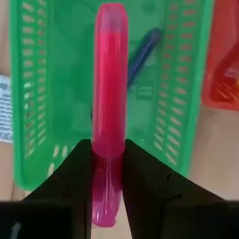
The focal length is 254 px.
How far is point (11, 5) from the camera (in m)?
0.144
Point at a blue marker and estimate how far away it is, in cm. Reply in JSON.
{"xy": [144, 52], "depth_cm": 19.5}
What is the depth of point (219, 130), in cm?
21.4
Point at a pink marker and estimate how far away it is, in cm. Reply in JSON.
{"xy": [108, 107], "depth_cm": 9.0}
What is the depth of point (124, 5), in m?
0.192
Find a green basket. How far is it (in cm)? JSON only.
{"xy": [31, 83], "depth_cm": 17.6}
